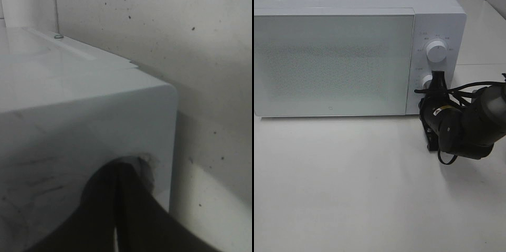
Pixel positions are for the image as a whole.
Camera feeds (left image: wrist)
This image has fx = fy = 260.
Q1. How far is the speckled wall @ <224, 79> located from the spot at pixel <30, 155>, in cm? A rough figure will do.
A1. distance from the speckled wall @ <224, 79> to the spot at pixel <30, 155> is roughly 8 cm

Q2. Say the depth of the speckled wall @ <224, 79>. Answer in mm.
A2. The speckled wall @ <224, 79> appears at a camera distance of 110 mm.

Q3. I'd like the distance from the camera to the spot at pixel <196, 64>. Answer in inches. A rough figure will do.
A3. The range from the camera to the spot at pixel <196, 64> is 5 in.

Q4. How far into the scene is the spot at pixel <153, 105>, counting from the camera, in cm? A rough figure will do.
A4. In this image, the depth of the spot at pixel <153, 105> is roughly 11 cm.

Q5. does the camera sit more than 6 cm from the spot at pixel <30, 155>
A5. yes

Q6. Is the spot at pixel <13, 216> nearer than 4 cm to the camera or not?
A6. no

